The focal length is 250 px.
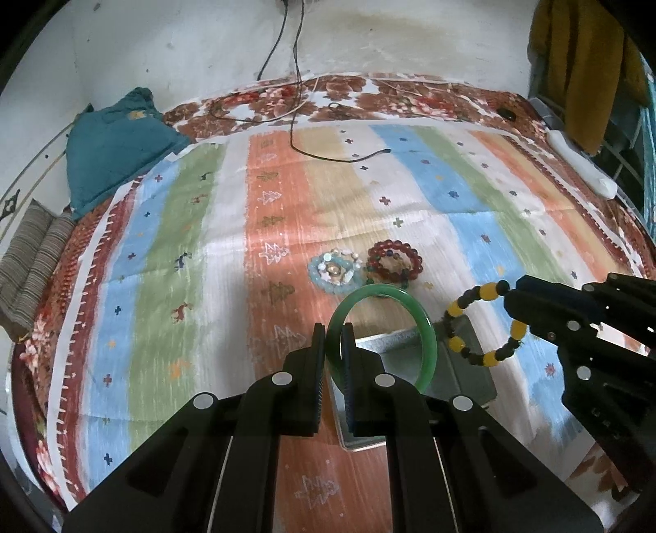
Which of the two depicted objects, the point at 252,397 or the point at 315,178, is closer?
the point at 252,397

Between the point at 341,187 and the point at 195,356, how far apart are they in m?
0.35

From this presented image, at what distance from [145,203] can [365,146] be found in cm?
50.7

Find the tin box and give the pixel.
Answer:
(463, 369)

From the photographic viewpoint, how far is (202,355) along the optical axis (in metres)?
0.25

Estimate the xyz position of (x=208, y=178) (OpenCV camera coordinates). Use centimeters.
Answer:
(-25.7, -18.9, 45.2)

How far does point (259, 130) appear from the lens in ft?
1.89

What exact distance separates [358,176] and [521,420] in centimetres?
46.0

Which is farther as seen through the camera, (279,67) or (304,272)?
(279,67)

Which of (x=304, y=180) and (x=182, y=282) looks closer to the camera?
(x=182, y=282)

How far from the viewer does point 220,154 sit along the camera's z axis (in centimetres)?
50.6

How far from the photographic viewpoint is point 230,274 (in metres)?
0.31

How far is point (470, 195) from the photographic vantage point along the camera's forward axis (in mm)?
418

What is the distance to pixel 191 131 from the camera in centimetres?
59.8

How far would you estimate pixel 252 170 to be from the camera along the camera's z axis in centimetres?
46.0

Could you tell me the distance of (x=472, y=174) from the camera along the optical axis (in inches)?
18.60

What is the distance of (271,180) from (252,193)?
0.05 metres

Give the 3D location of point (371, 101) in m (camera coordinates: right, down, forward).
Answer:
(0.129, -0.551, 0.683)

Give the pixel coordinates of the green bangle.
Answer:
(427, 328)
